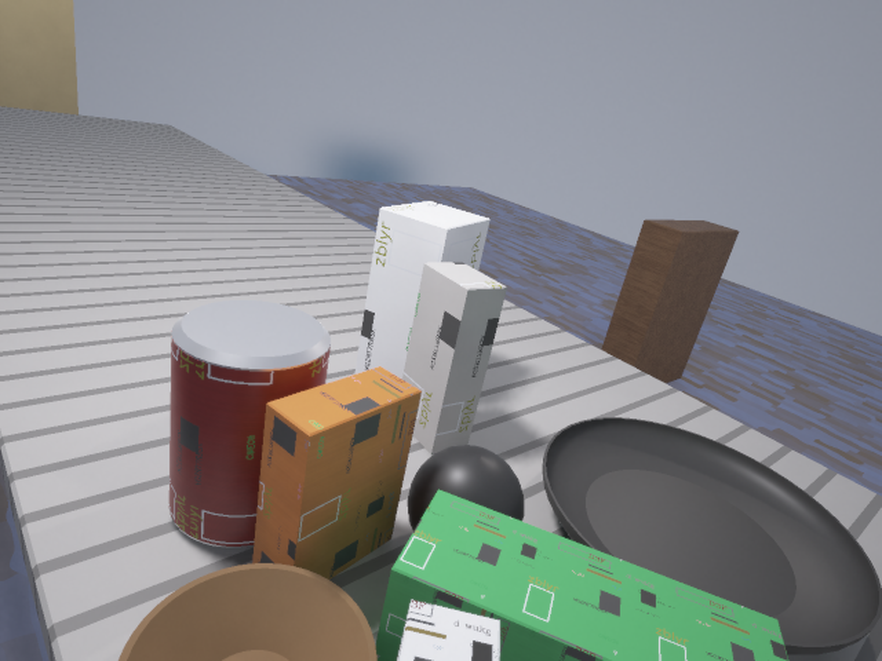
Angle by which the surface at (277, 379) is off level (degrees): 90
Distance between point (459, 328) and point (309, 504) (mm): 154
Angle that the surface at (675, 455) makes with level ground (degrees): 27
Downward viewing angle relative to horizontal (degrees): 22
